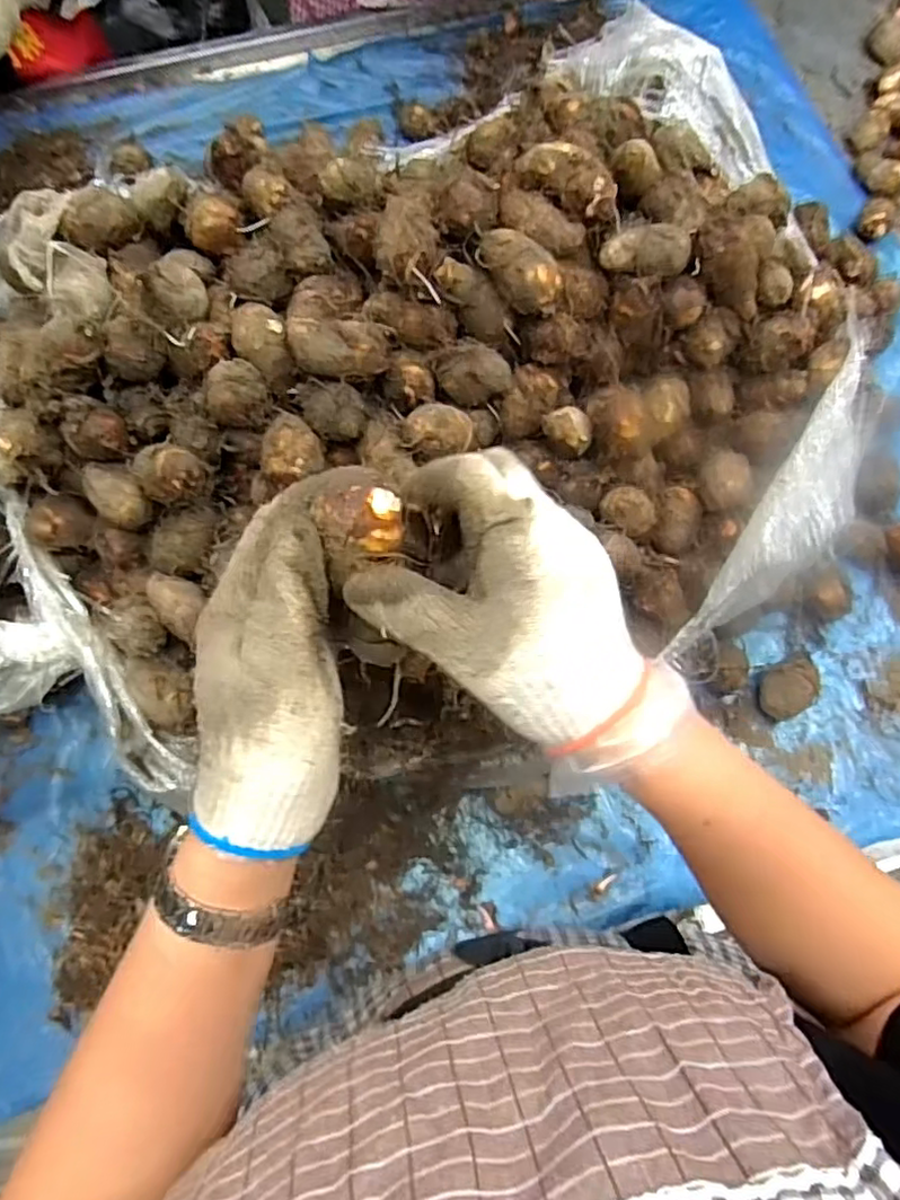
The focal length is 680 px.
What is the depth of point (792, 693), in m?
0.542
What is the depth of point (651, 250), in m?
0.442
